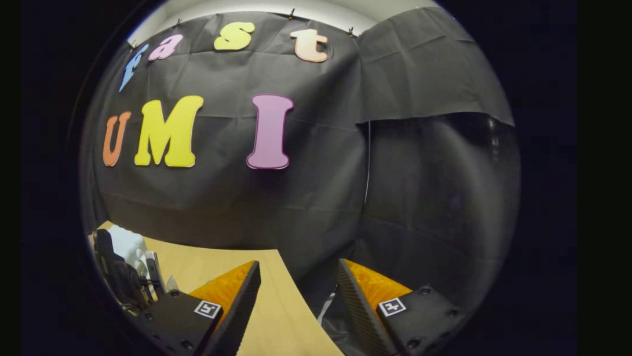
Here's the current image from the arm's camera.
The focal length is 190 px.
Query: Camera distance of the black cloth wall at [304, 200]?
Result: 807mm.
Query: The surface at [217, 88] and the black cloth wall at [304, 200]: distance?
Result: 667mm.
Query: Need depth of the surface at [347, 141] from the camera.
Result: 888mm.
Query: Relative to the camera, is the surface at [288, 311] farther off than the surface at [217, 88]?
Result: No.
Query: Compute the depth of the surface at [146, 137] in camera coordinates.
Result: 540mm.
